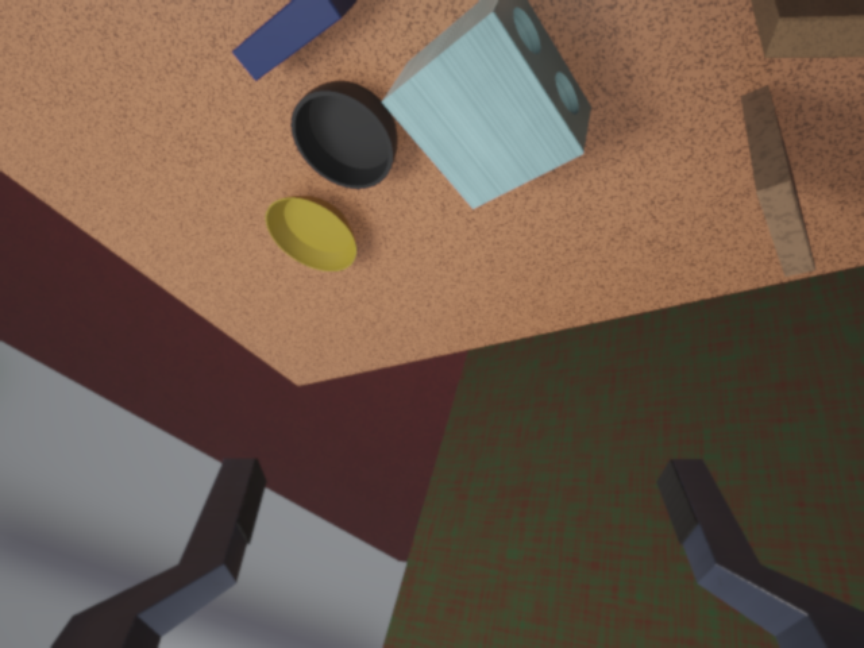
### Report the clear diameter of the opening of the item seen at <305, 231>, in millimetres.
about 74 millimetres

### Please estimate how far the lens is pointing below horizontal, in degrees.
about 35°

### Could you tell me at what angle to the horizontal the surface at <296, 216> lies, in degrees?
about 0°

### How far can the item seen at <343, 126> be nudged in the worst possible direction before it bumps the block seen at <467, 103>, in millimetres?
about 27 millimetres

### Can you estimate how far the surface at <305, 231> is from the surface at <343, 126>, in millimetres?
about 115 millimetres

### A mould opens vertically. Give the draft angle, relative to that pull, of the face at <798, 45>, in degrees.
about 90°

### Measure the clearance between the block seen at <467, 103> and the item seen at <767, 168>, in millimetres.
about 70 millimetres

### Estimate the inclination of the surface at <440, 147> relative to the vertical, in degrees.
about 90°

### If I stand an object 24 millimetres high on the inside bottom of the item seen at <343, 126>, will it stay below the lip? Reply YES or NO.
NO

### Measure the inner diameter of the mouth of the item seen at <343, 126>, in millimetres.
about 62 millimetres

